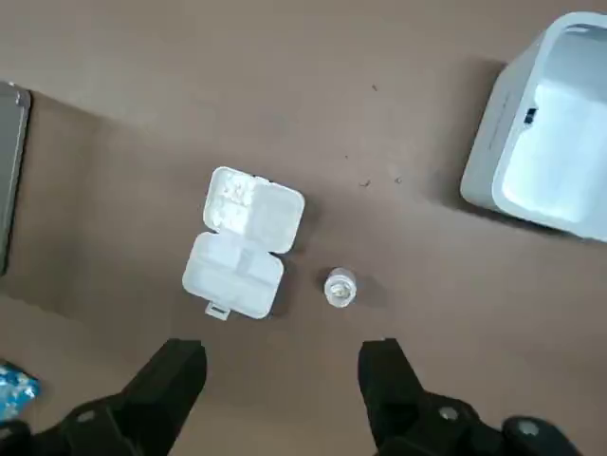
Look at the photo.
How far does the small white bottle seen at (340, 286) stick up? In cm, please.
5

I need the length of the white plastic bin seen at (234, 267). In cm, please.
17

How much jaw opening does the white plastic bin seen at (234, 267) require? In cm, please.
10

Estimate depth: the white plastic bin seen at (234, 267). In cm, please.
43

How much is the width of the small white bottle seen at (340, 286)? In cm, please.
3

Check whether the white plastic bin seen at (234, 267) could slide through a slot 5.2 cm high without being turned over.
Yep

